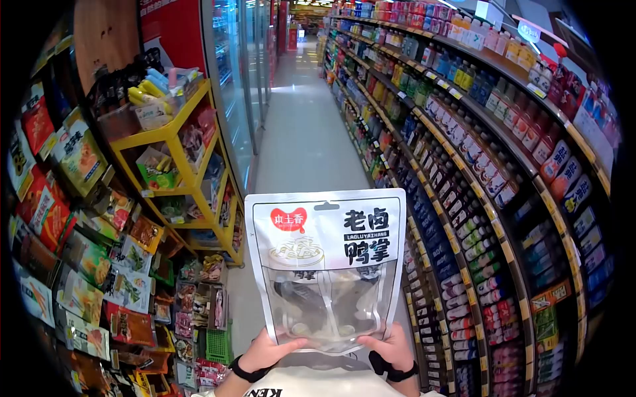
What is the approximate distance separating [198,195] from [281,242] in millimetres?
726

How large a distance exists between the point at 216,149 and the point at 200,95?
0.456m

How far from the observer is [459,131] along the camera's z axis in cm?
82.0

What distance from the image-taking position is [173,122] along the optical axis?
0.518 metres

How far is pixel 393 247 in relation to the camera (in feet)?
0.768

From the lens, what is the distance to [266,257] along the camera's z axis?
0.760 ft

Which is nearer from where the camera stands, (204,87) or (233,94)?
(204,87)

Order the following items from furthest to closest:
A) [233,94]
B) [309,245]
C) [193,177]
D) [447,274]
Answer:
1. [233,94]
2. [447,274]
3. [193,177]
4. [309,245]

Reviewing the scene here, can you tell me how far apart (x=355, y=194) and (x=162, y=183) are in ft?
2.596

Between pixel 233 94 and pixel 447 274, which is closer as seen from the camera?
pixel 447 274

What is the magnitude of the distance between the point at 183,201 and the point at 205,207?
13.5 centimetres

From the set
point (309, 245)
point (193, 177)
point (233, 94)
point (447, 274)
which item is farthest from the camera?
point (233, 94)

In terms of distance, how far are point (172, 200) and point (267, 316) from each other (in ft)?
2.937

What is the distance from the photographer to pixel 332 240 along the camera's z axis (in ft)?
0.749

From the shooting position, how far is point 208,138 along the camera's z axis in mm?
891

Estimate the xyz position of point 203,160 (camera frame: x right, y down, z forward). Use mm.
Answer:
(-525, -158, 830)

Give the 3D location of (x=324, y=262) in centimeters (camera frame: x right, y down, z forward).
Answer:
(0.8, 7.8, 22.5)

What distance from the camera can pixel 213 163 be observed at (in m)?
1.098

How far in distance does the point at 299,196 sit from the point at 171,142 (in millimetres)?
588

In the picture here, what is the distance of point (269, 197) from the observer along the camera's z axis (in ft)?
0.757

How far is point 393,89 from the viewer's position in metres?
1.409

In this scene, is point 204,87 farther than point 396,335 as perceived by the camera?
Yes

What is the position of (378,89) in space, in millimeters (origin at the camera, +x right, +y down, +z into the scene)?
(576, -982, 1655)
